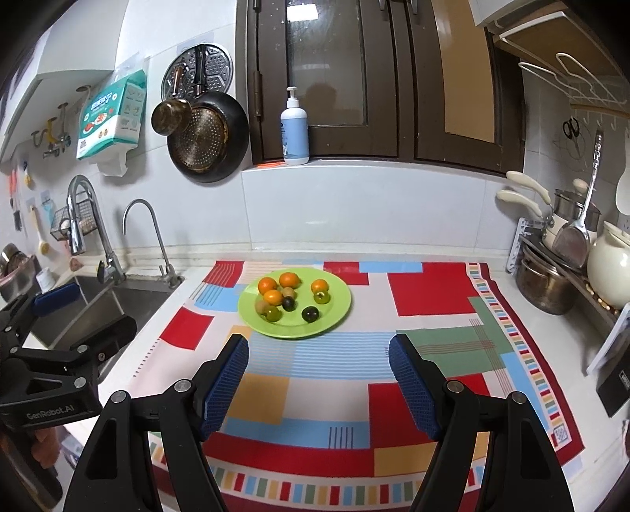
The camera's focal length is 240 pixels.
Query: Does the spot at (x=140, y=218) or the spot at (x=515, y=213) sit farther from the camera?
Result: the spot at (x=140, y=218)
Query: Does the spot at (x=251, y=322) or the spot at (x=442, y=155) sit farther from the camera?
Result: the spot at (x=442, y=155)
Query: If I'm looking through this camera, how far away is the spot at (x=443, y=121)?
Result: 452 millimetres
